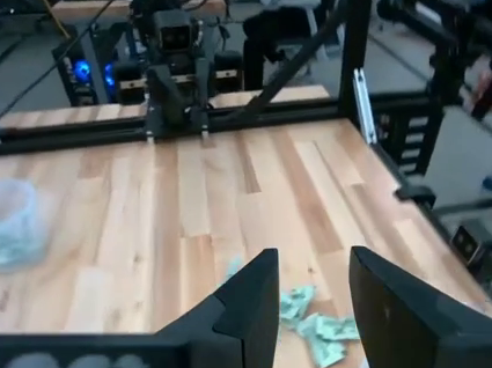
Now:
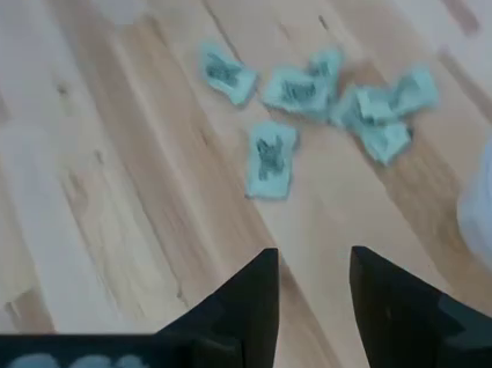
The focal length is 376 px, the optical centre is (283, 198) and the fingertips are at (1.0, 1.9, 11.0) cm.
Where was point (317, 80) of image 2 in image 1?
[295, 301]
